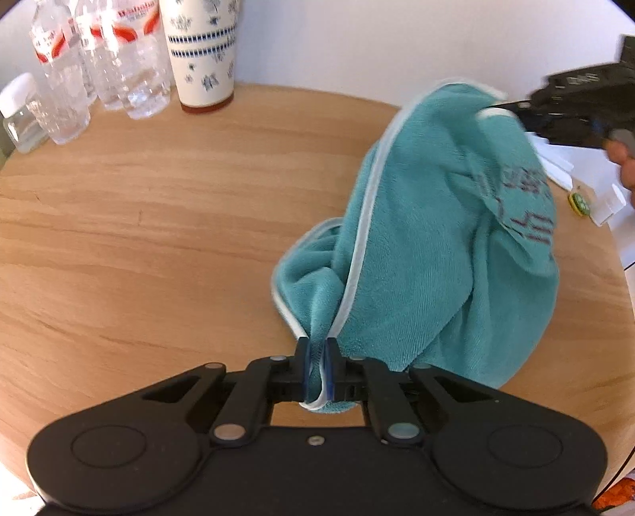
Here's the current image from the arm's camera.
Prompt: Next, the distance between the surface at 204,291 and the plain white wall near 357,39.
Response: 315 mm.

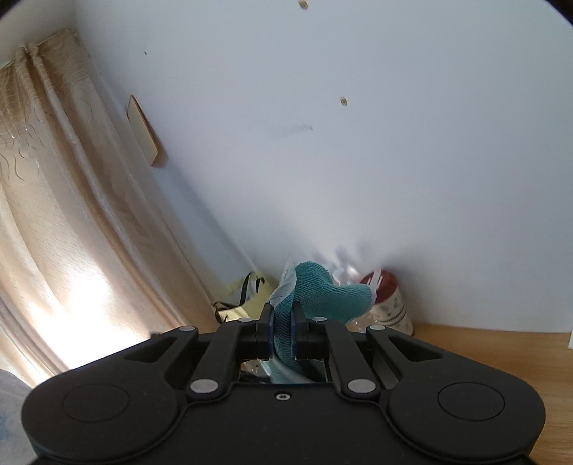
Prompt: Next, the distance between the surface at 432,226 and the surface at 417,95.
Response: 231 mm.

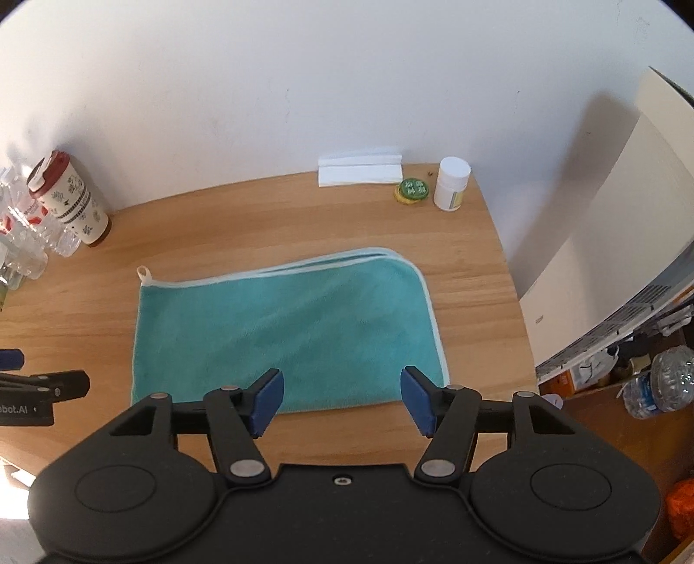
Prompt: Next, the distance between the surface at 424,173 and the surface at 619,204.
Response: 302 mm.

